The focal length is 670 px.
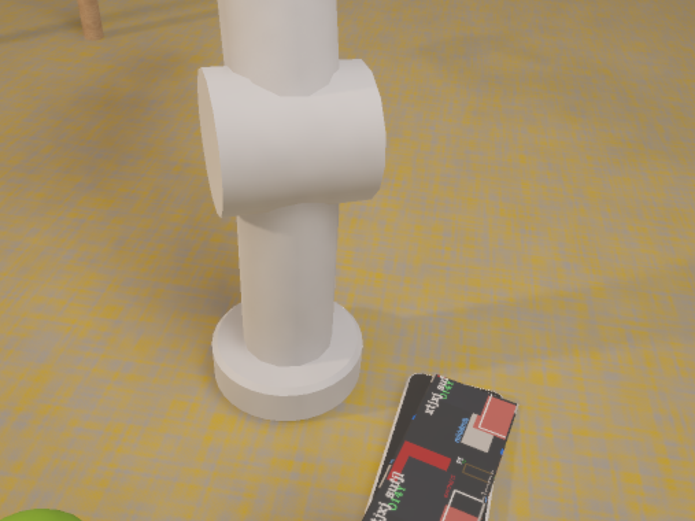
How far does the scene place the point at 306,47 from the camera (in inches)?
13.97

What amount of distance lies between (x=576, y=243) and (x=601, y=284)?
0.066 metres

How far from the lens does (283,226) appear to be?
0.401 metres

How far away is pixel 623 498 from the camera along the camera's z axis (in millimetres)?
442

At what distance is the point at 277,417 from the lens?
18.63 inches

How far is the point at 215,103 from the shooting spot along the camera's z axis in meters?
0.350

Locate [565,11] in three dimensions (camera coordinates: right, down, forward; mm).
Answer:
(431, -493, 1308)

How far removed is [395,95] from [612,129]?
0.989 ft

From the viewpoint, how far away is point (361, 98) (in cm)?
37.0

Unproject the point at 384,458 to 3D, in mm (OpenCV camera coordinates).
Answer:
(25, 134, 449)

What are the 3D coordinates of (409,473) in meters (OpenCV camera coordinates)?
(0.022, 0.076, 0.236)

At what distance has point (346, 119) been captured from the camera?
1.204ft

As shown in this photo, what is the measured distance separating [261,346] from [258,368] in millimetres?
17

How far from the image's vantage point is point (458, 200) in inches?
28.71

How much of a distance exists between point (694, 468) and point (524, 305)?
7.56 inches

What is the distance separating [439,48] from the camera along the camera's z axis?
109.8 centimetres
